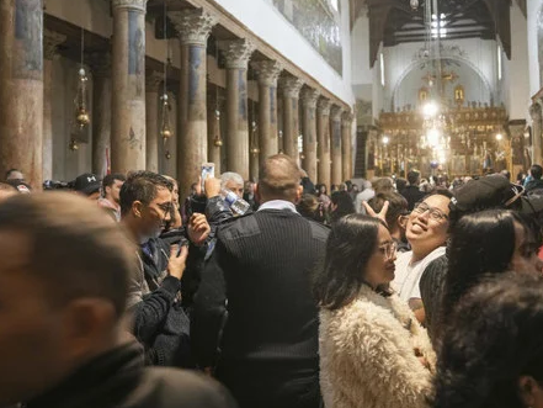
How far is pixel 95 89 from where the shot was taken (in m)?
16.6

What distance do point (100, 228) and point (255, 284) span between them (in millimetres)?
2112

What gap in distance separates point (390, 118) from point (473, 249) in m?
33.4

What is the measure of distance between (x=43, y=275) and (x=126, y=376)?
232 mm

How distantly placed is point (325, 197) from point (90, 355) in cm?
1304

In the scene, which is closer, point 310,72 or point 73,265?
point 73,265

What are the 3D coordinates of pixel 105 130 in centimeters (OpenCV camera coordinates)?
(-414, -185, 1662)

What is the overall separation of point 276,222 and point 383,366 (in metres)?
1.04

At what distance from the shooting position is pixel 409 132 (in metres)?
34.6

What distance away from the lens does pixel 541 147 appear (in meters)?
30.3

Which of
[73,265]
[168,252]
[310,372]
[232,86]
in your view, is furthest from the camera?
[232,86]

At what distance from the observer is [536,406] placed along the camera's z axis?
56.8 inches

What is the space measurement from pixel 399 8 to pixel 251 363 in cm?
3885

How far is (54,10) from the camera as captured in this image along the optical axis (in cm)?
1341

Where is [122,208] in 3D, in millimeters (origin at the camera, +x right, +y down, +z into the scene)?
(-824, 26, 3705)

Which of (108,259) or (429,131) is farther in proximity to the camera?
(429,131)

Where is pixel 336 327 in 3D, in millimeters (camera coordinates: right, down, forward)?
(266, 498, 2705)

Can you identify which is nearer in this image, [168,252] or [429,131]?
[168,252]

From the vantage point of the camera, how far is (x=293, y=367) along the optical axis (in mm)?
3255

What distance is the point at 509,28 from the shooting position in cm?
3600

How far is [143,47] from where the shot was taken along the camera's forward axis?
11163 mm

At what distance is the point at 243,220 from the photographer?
3.37m

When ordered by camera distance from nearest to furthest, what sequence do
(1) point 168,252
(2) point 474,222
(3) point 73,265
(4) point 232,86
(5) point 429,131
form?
(3) point 73,265 < (2) point 474,222 < (1) point 168,252 < (4) point 232,86 < (5) point 429,131
